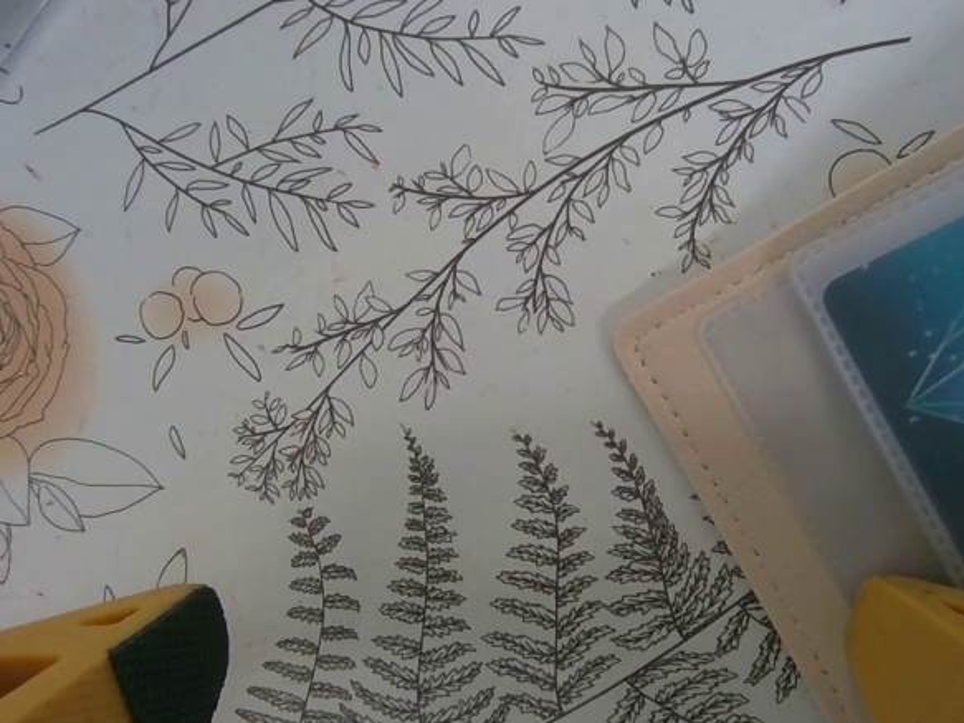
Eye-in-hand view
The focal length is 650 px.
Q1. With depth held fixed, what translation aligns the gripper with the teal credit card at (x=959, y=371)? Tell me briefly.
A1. You'd go 57 mm to the right and 34 mm up.

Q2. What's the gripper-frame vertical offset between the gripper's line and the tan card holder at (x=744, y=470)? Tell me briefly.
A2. It's 16 mm up.

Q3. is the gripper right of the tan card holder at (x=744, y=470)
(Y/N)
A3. N

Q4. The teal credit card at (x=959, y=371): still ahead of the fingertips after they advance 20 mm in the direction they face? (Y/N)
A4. N

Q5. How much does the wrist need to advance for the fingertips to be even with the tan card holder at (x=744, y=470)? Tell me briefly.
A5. 13 mm in the pointing direction.

